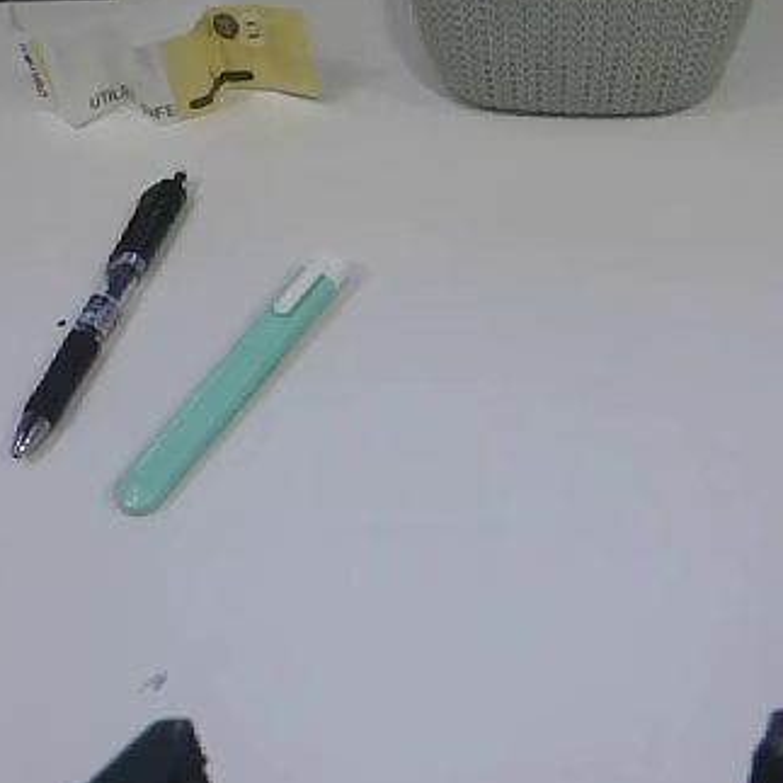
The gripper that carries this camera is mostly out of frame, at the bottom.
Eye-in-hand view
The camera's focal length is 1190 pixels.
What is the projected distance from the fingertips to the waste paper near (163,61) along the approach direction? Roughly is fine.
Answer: 17 in
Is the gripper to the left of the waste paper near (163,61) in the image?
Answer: no
